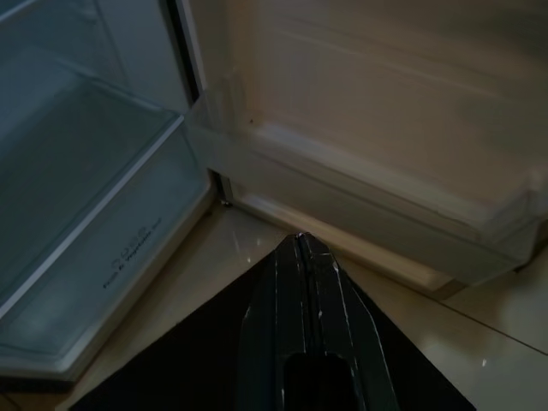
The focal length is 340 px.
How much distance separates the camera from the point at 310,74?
0.39 meters

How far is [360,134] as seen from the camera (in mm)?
424

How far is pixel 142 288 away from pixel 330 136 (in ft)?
1.54

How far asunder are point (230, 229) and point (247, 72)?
0.41m

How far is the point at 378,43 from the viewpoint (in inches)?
12.63

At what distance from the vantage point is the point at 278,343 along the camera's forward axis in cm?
6.8

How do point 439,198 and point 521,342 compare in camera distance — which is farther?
point 521,342

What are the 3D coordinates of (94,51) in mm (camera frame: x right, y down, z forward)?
(-286, -248, 545)

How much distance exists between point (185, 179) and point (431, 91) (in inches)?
18.39

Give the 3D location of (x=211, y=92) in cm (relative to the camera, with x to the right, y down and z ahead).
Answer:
(-7.8, -14.6, 43.7)

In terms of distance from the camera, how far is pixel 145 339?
0.65 metres

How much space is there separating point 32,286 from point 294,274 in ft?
1.60

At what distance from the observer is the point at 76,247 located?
48.2 centimetres

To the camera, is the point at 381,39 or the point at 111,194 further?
the point at 111,194

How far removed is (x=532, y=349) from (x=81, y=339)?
0.82m

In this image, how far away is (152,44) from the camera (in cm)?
46.6

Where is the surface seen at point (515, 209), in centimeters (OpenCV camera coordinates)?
(25.7, 0.3, 35.6)

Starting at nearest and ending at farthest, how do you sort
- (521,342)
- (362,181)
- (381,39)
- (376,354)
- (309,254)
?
(376,354) → (309,254) → (381,39) → (362,181) → (521,342)

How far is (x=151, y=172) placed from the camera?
0.55m

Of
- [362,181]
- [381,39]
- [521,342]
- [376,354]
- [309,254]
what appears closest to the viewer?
[376,354]

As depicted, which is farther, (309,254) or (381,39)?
(381,39)

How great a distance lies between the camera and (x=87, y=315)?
0.58 m

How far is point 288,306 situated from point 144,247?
0.61 meters
